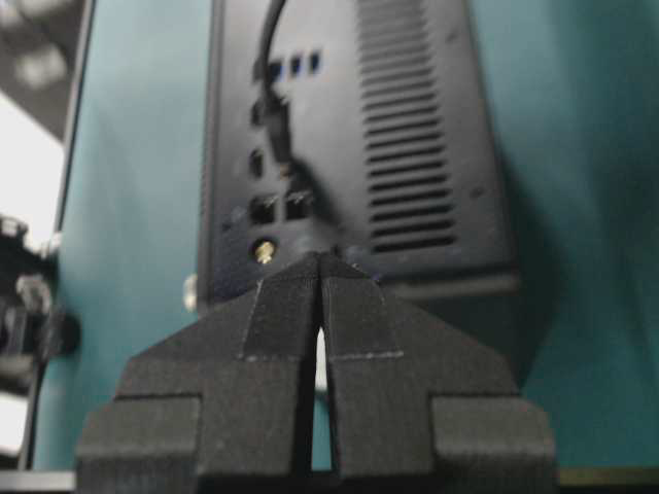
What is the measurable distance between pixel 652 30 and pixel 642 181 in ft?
0.368

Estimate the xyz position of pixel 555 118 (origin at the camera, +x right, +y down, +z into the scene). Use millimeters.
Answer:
(146, -88, 426)

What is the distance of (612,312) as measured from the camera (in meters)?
0.372

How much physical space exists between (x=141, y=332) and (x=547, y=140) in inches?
11.31

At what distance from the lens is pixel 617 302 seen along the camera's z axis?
0.373 m

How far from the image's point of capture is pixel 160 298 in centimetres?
43.8

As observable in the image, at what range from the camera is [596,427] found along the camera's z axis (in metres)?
0.349

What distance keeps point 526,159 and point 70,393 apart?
0.331 meters

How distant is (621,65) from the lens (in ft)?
1.394

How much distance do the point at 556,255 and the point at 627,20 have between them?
0.171m

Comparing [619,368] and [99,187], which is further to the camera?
[99,187]

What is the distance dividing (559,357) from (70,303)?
32.0 cm

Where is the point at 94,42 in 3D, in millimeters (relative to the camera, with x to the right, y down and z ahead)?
(-187, -174, 540)

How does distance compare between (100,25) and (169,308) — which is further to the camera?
(100,25)

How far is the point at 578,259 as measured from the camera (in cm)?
39.0

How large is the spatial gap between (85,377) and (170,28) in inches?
10.92

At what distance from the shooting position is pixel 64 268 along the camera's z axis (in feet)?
1.558

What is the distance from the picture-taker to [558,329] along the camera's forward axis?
1.231 ft

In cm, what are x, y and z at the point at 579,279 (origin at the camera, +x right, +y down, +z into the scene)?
(14.6, 1.3, 38.5)

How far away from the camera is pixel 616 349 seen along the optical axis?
1.194 ft

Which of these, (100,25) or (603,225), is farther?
(100,25)
